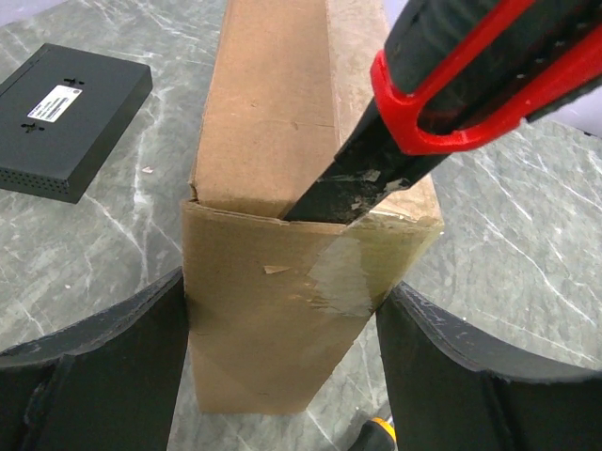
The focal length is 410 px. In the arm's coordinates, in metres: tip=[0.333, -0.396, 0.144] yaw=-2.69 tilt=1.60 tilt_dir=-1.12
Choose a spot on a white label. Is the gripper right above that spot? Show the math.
White label: pixel (62, 96)
Spot straight below the gripper: (287, 275)
Gap right in the image ≈ -0.187 m
Gap up in the image ≈ 0.216 m
Image right, in the arm's axes = (cos(yaw), sin(yaw)) = (cos(-2.69), sin(-2.69)) = (-0.900, -0.436)
Image up, in the arm's axes = (-sin(yaw), cos(yaw)) = (0.436, -0.900)
Move = gap right × image right + gap up × image up = -0.187 × (-0.900, -0.436) + 0.216 × (0.436, -0.900) = (0.262, -0.113) m
New position = tip + move = (0.333, -0.396) + (0.262, -0.113) = (0.595, -0.509) m
Length of the move = √(0.262² + (-0.113)²) = 0.285 m
Lined up (within 0.02 m)? 0.285 ≥ 0.02, so no
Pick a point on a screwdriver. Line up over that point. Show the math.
Screwdriver: pixel (380, 427)
Spot straight below the gripper: (287, 275)
Gap right in the image ≈ 0.065 m
Gap up in the image ≈ -0.022 m
Image right, in the arm's axes = (cos(yaw), sin(yaw)) = (cos(-2.69), sin(-2.69)) = (-0.900, -0.436)
Image up, in the arm's axes = (-sin(yaw), cos(yaw)) = (0.436, -0.900)
Move = gap right × image right + gap up × image up = 0.065 × (-0.900, -0.436) + (-0.022) × (0.436, -0.900) = (-0.068, -0.009) m
New position = tip + move = (0.333, -0.396) + (-0.068, -0.009) = (0.265, -0.405) m
Length of the move = √((-0.068)² + (-0.009)²) = 0.069 m
Lined up to begin with (within 0.02 m)? 0.069 ≥ 0.02, so no
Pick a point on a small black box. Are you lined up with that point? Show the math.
Small black box: pixel (31, 143)
Spot straight below the gripper: (287, 275)
Gap right in the image ≈ -0.187 m
Gap up in the image ≈ 0.157 m
Image right, in the arm's axes = (cos(yaw), sin(yaw)) = (cos(-2.69), sin(-2.69)) = (-0.900, -0.436)
Image up, in the arm's axes = (-sin(yaw), cos(yaw)) = (0.436, -0.900)
Move = gap right × image right + gap up × image up = -0.187 × (-0.900, -0.436) + 0.157 × (0.436, -0.900) = (0.237, -0.060) m
New position = tip + move = (0.333, -0.396) + (0.237, -0.060) = (0.570, -0.456) m
Length of the move = √(0.237² + (-0.060)²) = 0.244 m
Lined up (within 0.02 m)? 0.244 ≥ 0.02, so no
